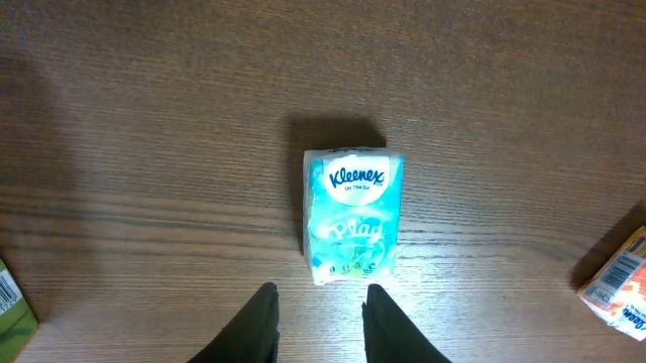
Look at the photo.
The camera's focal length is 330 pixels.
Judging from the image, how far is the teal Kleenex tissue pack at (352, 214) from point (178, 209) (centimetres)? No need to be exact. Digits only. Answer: 10
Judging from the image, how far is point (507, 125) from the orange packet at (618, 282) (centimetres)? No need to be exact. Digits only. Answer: 16
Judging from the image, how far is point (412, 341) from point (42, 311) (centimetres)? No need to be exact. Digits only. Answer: 23
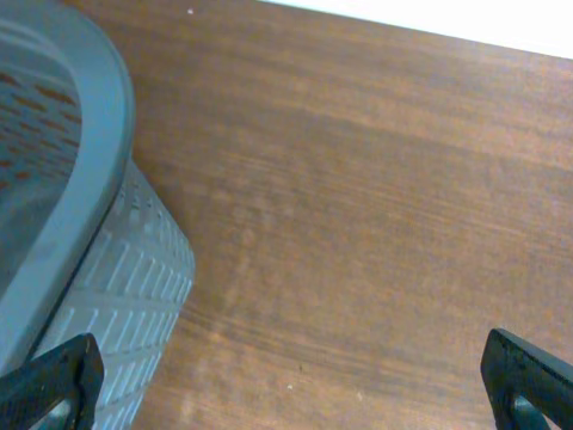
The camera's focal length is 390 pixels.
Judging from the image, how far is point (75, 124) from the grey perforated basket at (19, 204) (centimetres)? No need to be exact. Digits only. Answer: 24
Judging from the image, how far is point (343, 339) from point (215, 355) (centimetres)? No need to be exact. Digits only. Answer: 13
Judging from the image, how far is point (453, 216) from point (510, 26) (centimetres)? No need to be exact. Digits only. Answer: 25
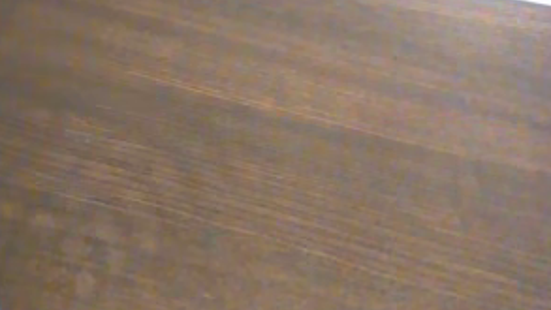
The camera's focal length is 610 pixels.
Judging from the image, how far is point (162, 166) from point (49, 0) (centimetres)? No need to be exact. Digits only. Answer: 18
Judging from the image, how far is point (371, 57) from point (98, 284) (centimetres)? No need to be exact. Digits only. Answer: 28
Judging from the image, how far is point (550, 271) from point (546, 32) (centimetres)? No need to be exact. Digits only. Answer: 20
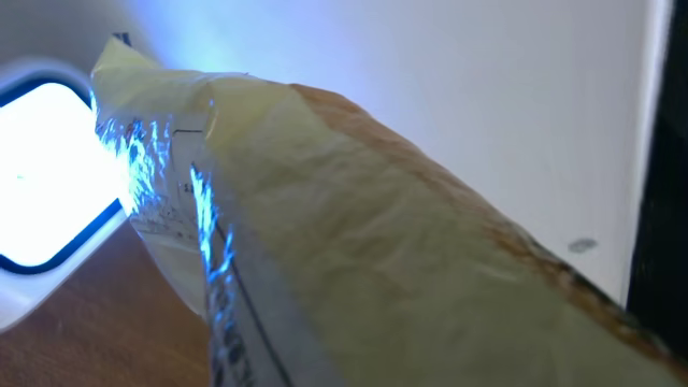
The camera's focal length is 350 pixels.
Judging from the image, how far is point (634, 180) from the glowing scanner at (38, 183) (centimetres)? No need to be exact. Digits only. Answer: 37
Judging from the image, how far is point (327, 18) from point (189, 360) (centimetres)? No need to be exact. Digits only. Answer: 31
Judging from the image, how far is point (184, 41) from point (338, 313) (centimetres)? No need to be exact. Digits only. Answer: 22
